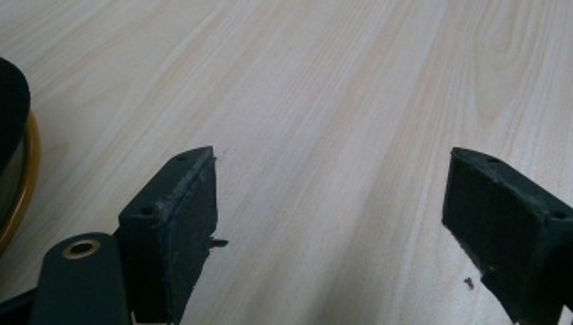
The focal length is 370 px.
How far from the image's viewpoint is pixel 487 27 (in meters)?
0.204

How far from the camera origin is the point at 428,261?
0.454 ft

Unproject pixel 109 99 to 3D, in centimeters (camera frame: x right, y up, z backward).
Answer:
(-8.7, 3.1, -18.2)

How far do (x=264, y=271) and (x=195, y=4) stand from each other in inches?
6.47

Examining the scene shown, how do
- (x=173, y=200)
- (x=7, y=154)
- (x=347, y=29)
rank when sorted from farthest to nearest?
(x=347, y=29) > (x=7, y=154) > (x=173, y=200)

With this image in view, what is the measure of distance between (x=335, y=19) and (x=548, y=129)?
0.407ft

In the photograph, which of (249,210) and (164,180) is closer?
(164,180)

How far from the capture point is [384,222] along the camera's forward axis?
0.147m

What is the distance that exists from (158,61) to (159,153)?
5.8 centimetres

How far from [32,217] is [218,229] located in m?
0.076

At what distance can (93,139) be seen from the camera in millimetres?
170

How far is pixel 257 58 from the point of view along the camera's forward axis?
7.66 inches

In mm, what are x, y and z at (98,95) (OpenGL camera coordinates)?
(-93, 33, -183)

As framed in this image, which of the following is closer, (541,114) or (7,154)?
(7,154)

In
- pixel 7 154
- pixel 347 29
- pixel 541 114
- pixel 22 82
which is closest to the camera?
pixel 7 154

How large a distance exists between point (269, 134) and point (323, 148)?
0.084 feet

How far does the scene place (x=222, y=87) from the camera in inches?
7.28

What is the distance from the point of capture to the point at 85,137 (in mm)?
171

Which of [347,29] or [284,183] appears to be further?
[347,29]

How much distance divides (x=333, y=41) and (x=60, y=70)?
0.146m

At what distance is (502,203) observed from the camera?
3.00 inches

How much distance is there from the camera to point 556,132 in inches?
6.55

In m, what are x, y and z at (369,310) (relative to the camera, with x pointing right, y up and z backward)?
(0.029, -0.052, -0.131)
